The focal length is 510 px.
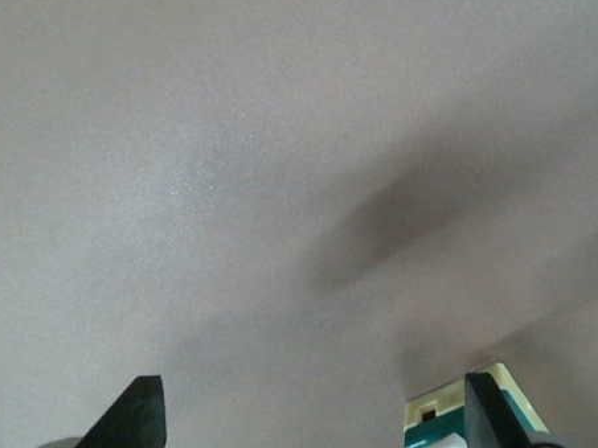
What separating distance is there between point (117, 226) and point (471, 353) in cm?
15.3

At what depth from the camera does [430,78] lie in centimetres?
16.6

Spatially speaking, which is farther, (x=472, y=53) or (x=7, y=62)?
(x=7, y=62)

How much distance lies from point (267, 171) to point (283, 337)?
72mm

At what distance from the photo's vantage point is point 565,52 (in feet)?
0.495

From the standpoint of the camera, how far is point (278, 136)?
188 millimetres

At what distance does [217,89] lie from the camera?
0.617ft

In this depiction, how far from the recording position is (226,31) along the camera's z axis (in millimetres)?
180

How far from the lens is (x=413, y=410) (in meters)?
0.206

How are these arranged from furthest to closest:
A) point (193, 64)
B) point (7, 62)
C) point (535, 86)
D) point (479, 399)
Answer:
point (7, 62) > point (193, 64) > point (535, 86) > point (479, 399)

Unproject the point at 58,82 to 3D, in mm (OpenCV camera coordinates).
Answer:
(-93, -55, 205)

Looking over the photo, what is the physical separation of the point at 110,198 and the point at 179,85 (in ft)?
0.191

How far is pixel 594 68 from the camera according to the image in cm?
15.0

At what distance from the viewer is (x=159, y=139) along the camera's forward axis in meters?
0.202

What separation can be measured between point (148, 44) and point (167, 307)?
109mm

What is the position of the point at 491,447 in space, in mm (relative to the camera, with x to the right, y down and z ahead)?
(46, 53, 119)

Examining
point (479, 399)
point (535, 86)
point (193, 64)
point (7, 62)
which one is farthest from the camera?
point (7, 62)

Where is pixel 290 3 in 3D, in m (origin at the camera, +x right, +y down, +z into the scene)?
(-0.003, -0.075, 0.170)

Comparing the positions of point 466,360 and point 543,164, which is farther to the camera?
point 466,360

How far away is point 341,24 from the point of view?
0.168m

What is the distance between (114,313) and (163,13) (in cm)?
13.1

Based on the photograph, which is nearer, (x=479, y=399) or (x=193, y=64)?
(x=479, y=399)

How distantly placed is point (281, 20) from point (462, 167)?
0.264 ft
